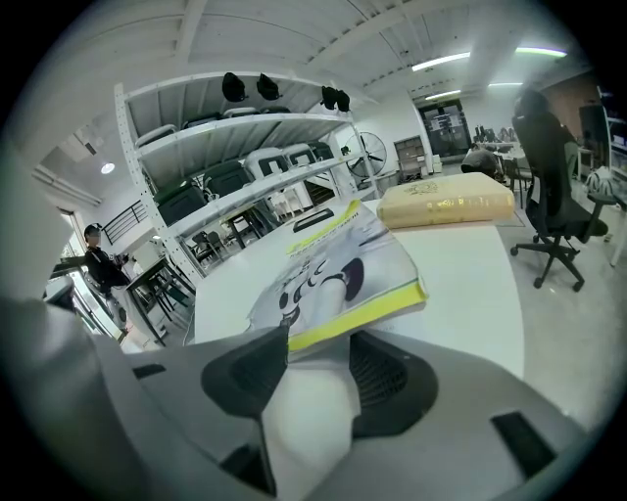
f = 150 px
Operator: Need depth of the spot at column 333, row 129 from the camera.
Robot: The camera is 1.433 m from the spot at column 333, row 129.
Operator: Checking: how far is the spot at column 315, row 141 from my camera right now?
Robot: Its depth is about 1.680 m.
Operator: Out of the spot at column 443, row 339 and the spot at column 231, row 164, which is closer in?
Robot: The nearer one is the spot at column 443, row 339.
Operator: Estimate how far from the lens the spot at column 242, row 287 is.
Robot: The spot at column 242, row 287 sits about 0.307 m away.
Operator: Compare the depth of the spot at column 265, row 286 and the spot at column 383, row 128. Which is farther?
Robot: The spot at column 383, row 128, I'd say.
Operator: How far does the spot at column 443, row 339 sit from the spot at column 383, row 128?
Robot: Straight line: 5.486 m.
